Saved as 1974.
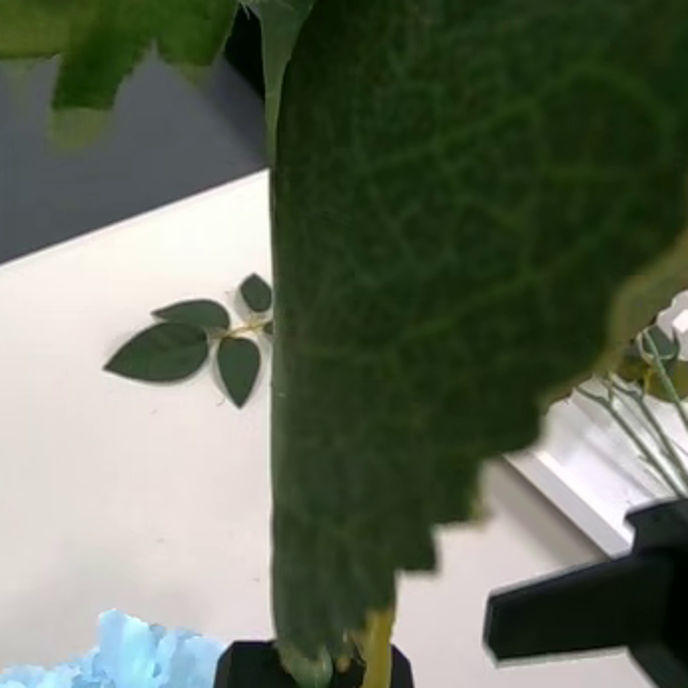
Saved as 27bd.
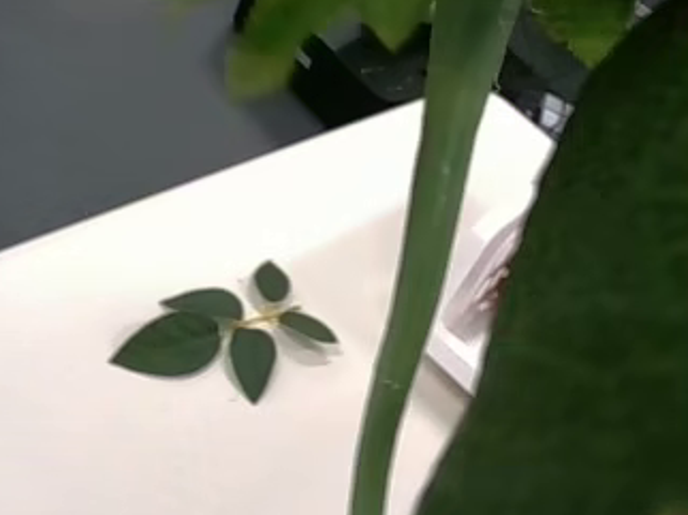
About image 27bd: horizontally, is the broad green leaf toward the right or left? left
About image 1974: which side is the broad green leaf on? left
